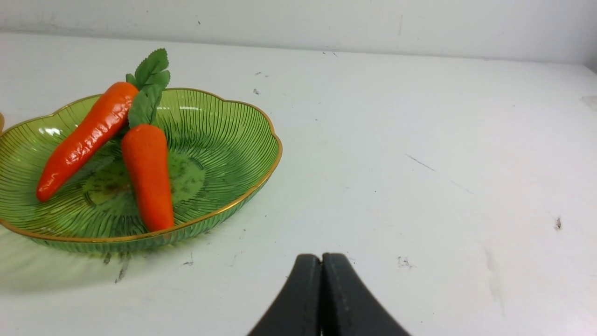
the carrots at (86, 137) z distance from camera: 37.8 centimetres
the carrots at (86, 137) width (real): 2.6 centimetres
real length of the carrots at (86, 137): 13.1 centimetres
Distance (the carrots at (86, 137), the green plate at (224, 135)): 12.9 centimetres
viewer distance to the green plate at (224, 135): 44.8 centimetres
